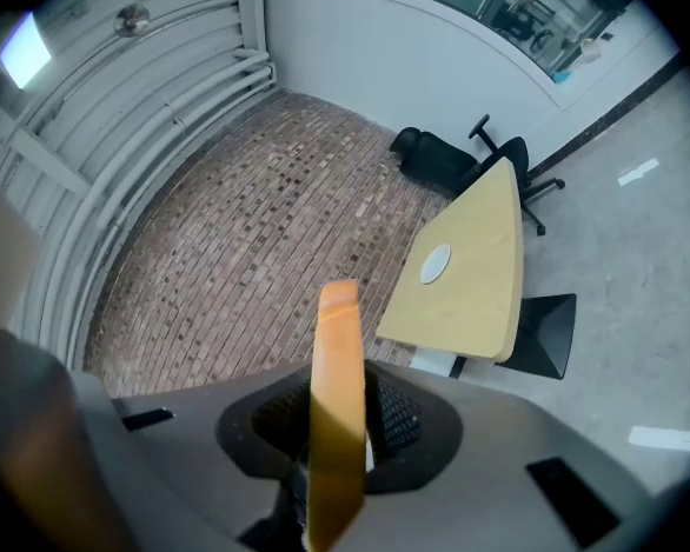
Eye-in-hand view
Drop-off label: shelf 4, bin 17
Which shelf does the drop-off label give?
The label gives shelf 4.
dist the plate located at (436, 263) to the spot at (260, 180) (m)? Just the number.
1.199
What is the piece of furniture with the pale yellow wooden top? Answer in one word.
Table
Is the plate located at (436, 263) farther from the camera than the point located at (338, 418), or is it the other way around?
plate
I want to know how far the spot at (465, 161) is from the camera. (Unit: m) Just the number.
1.130
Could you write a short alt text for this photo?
A wide-angle view from a gripper shows a room with office furniture and a patterned brick-like surface.
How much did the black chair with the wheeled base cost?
Can't tell from the photo.
